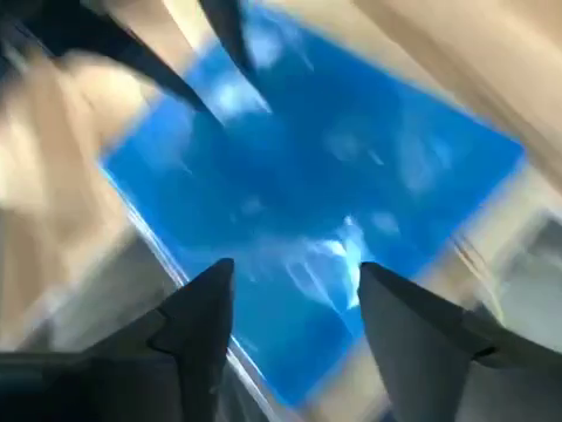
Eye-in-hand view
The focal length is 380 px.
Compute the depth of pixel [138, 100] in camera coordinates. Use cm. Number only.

27.9

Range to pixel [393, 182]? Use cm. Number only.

19.2

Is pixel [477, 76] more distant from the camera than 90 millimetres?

Yes.

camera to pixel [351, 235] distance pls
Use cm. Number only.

18.9

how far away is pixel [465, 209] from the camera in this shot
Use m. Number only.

0.177

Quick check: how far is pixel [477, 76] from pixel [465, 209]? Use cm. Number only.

8.2

